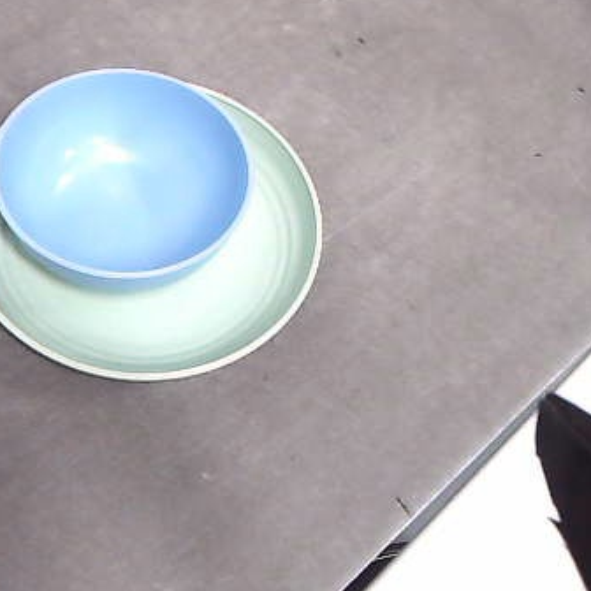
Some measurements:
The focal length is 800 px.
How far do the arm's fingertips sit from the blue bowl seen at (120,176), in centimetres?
My estimate: 37.3 centimetres.

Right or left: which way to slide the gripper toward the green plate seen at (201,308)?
Going by the photo, left.

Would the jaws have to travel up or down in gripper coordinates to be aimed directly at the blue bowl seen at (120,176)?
Shift down.

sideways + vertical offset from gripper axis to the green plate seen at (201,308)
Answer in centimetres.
Shift 2.6 centimetres left and 12.4 centimetres down.

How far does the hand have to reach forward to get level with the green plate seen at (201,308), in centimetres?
Roughly 29.1 centimetres.

